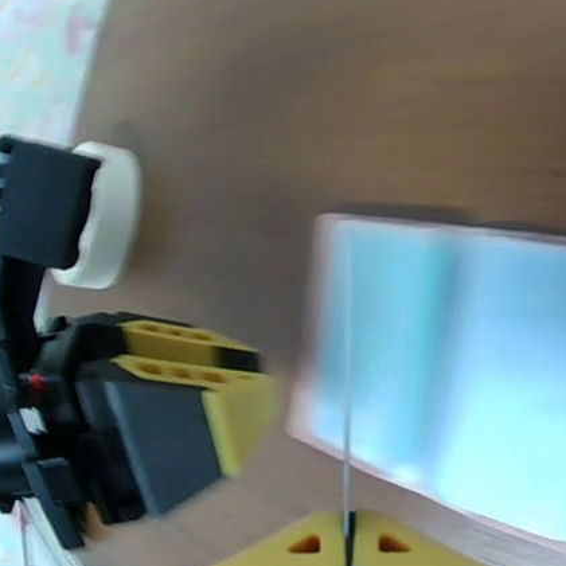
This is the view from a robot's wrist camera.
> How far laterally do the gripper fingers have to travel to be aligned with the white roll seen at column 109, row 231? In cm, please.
left 19.2 centimeters
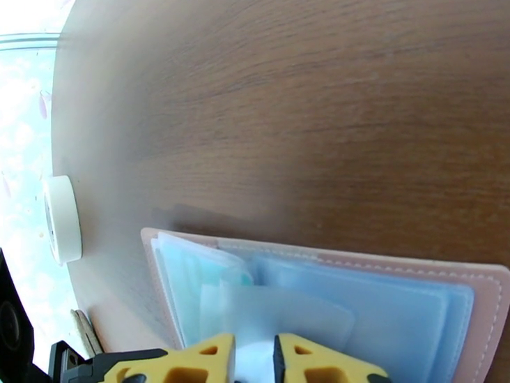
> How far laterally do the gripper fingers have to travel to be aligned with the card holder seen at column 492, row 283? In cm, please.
right 5.4 centimeters
